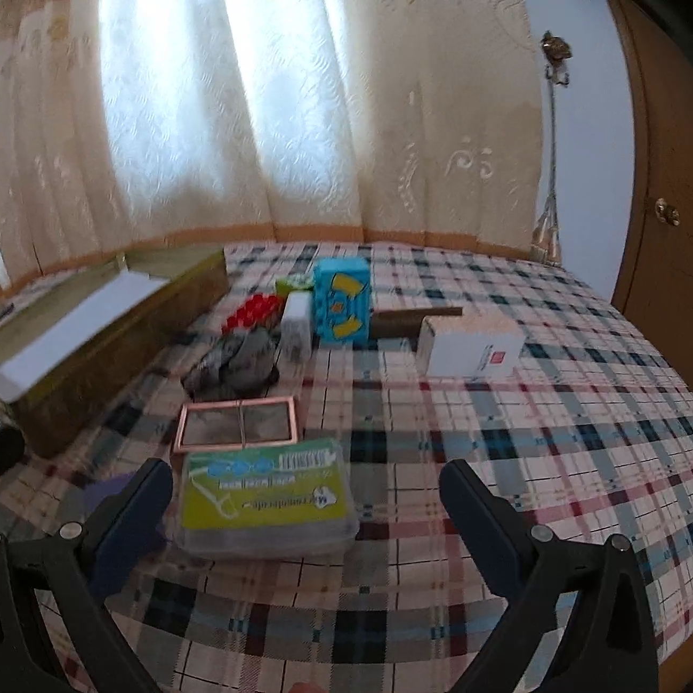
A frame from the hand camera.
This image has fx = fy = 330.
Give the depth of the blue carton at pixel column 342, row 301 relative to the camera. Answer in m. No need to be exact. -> 0.25
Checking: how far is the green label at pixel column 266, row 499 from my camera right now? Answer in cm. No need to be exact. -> 13
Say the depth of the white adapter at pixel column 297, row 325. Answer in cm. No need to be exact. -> 24
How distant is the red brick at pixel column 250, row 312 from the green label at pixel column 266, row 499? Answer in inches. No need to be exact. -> 7
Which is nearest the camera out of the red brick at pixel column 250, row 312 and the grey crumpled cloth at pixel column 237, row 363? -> grey crumpled cloth
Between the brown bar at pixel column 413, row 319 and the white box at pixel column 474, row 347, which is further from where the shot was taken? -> brown bar
